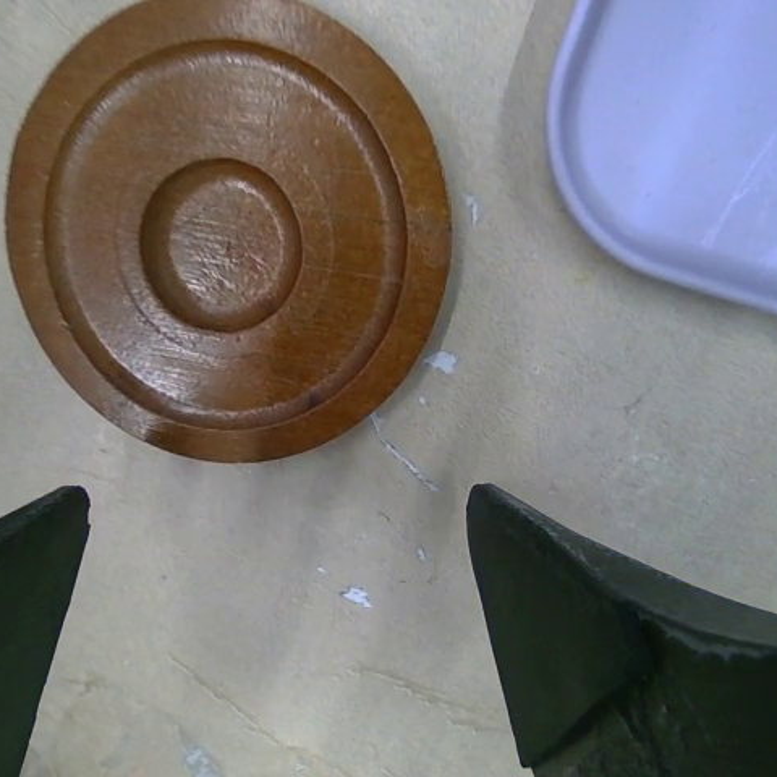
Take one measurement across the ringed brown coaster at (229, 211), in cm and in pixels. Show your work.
Physical size: about 10.9 cm
Edges: (8, 230), (449, 230)
Size in pixels = 449 - 8 = 441 px
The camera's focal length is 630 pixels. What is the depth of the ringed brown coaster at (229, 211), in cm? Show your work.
Distance from the camera = focal length * physical size / size in pixels = 630 * 10.9 / 441 = 15.6 cm
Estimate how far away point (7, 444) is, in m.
0.186
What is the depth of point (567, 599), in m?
0.092
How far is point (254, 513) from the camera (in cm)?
17.7
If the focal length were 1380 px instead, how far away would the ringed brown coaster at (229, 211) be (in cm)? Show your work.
Distance from the camera = focal length * physical size / size in pixels = 1380 * 10.9 / 441 = 34.1 cm
